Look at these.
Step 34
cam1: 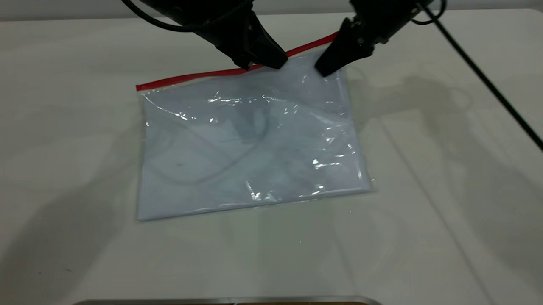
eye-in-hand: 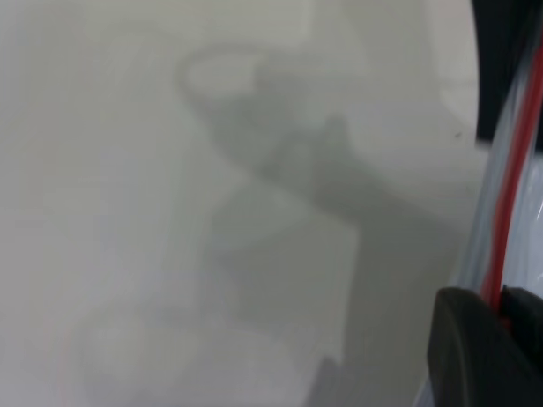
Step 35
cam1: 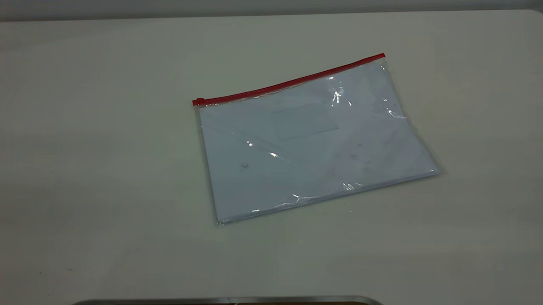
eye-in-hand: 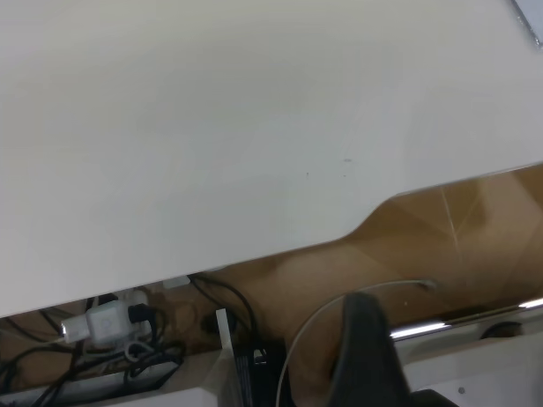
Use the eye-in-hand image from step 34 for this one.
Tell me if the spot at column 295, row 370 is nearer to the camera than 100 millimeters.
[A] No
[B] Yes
A
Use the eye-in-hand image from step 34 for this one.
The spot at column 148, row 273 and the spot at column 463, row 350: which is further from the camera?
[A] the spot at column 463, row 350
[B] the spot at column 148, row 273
B
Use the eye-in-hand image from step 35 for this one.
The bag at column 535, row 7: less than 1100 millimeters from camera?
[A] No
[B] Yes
B
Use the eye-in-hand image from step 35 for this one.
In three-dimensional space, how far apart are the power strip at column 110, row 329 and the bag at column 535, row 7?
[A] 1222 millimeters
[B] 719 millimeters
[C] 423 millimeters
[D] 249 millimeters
A
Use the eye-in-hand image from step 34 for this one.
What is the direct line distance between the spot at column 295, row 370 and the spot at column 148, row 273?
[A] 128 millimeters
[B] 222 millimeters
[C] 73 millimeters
C
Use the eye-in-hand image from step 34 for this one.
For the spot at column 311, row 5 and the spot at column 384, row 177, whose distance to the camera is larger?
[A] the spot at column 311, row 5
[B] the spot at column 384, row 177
A
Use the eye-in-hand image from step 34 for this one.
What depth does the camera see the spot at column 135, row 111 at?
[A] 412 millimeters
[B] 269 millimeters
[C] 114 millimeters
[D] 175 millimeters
B
